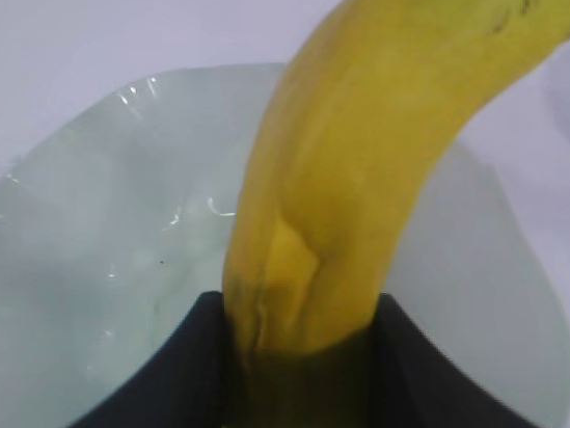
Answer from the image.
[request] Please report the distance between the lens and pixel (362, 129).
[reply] 83 millimeters, roughly.
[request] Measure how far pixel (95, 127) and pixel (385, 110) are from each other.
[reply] I'd say 165 millimeters.
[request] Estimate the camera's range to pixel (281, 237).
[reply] It's 89 millimeters away.
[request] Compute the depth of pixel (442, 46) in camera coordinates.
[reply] Approximately 81 millimeters.
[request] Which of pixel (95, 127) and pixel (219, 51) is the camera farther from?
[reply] Pixel (219, 51) is further.
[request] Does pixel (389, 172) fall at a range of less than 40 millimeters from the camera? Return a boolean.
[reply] false
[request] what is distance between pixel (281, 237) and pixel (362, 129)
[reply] Close to 23 millimeters.
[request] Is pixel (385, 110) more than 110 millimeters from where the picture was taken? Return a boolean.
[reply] false
